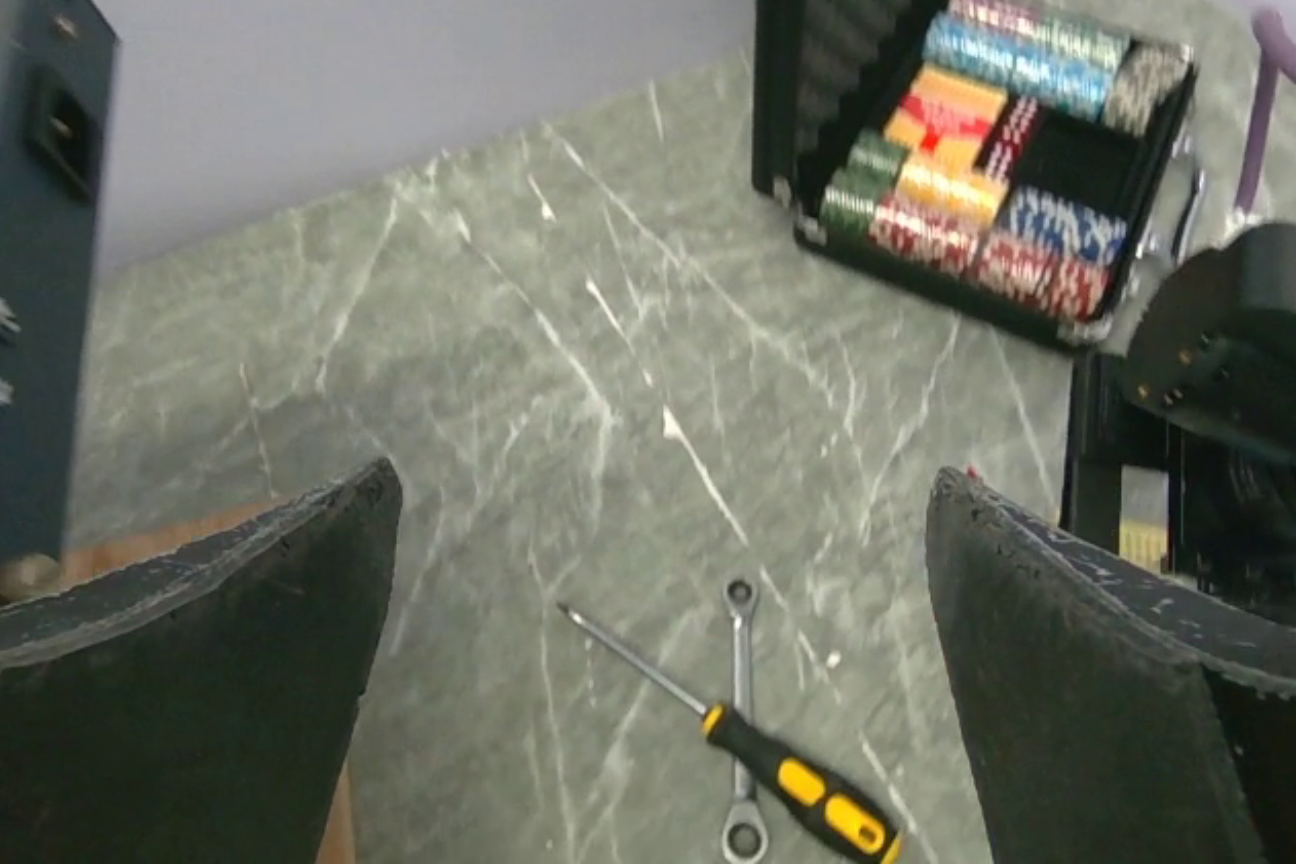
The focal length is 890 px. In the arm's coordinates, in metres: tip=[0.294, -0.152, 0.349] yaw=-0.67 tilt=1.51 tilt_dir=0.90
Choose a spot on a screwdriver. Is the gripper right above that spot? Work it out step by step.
Screwdriver: pixel (843, 817)
Spot straight below the gripper: (680, 821)
Error right in the image ≈ 0.072 m
Error up in the image ≈ -0.001 m
Image right, in the arm's axes = (cos(yaw), sin(yaw)) = (cos(-0.67), sin(-0.67)) = (0.784, -0.621)
Image up, in the arm's axes = (-sin(yaw), cos(yaw)) = (0.621, 0.784)
Move = error right * image right + error up * image up = 0.072 * (0.784, -0.621) + (-0.001) * (0.621, 0.784) = (0.056, -0.045) m
Target = tip + move = (0.294, -0.152) + (0.056, -0.045) = (0.350, -0.197) m
Distance to move = sqrt(0.056^2 + (-0.045)^2) = 0.072 m
Lined up (within 0.02 m)? 0.072 >= 0.02, so no
